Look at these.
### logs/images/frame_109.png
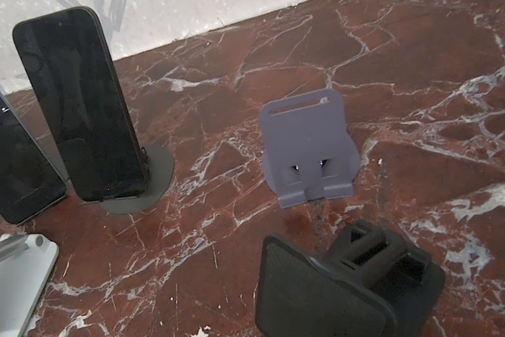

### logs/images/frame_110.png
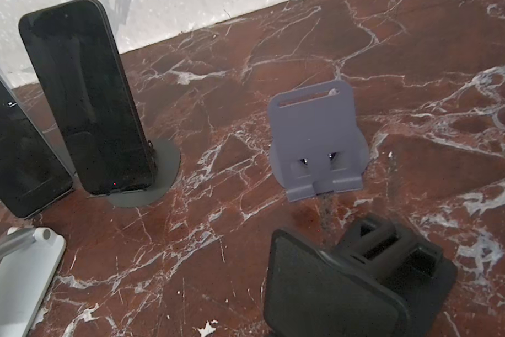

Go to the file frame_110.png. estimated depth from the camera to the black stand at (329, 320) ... 0.177 m
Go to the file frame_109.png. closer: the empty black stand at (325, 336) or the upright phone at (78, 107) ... the empty black stand
